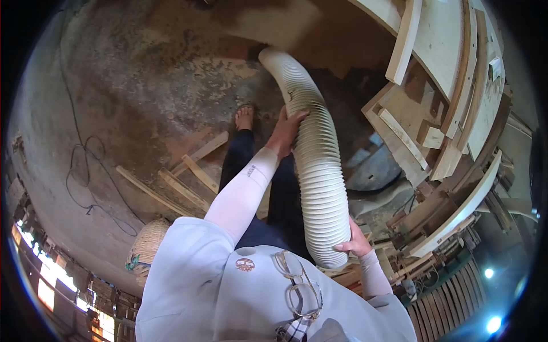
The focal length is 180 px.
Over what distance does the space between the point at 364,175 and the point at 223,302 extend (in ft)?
5.31

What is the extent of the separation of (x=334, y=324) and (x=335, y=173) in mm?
343

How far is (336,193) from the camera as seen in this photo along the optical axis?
0.42 metres

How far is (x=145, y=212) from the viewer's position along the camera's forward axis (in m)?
1.49

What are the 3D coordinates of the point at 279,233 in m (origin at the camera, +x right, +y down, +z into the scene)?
(0.016, 0.213, 0.591)

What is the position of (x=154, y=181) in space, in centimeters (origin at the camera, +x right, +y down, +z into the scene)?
(-104.8, 7.6, 127.3)

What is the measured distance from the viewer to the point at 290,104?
49.5cm

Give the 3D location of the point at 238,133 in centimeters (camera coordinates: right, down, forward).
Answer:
(-22.9, -24.2, 105.9)

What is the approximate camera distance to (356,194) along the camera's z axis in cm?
176.8

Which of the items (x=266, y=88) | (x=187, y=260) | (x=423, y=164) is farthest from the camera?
(x=266, y=88)

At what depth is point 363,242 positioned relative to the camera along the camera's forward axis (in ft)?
1.43

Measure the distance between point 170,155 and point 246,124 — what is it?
65.4 cm

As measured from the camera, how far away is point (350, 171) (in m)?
1.45

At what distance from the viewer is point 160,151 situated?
1.13 meters

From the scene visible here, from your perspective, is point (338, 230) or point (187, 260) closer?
point (187, 260)

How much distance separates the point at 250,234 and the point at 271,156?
32.0 centimetres

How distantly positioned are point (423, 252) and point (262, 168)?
101.4 centimetres

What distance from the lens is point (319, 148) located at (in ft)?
1.39

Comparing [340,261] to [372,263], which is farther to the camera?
[340,261]

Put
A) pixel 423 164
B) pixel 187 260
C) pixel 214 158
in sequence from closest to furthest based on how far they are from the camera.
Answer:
pixel 187 260, pixel 423 164, pixel 214 158

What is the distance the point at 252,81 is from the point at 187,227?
3.033ft

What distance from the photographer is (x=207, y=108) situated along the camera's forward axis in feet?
3.29
